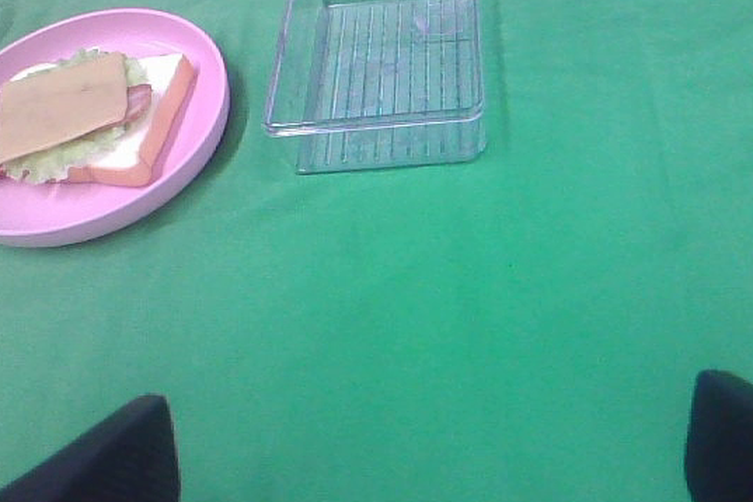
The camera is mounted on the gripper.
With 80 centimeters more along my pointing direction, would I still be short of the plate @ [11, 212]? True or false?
False
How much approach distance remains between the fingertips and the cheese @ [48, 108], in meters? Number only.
0.374
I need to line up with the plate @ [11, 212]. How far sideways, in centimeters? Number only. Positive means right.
-25.0
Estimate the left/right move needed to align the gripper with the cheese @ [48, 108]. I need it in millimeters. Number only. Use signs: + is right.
-236
